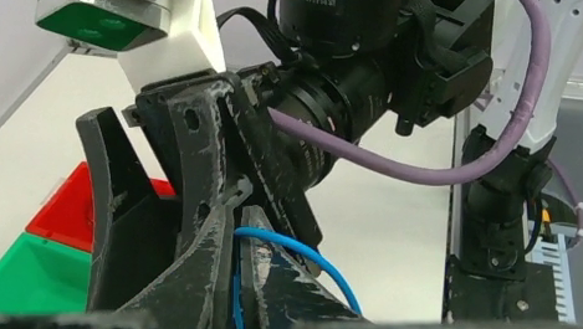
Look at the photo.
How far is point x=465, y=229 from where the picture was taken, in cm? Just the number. 67.3
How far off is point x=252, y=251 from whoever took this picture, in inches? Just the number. 4.1
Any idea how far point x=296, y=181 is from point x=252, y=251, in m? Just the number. 0.094
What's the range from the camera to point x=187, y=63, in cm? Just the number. 20.8
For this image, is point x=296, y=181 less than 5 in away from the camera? Nope.
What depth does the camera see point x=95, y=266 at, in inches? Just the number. 8.6
